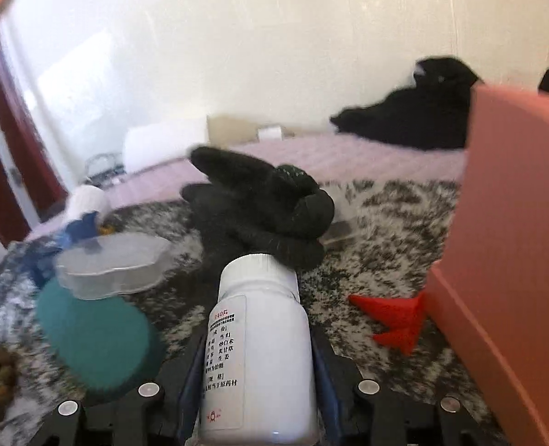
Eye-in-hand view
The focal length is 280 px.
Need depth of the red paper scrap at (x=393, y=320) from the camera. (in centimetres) 14.0 centimetres
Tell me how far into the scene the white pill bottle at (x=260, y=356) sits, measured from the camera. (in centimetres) 8.3 centimetres
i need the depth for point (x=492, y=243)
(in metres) 0.093 metres
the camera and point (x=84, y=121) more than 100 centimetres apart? Nope
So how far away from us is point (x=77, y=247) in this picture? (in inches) 8.1 inches
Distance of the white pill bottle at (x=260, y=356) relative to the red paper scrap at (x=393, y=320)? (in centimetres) 9.1 centimetres
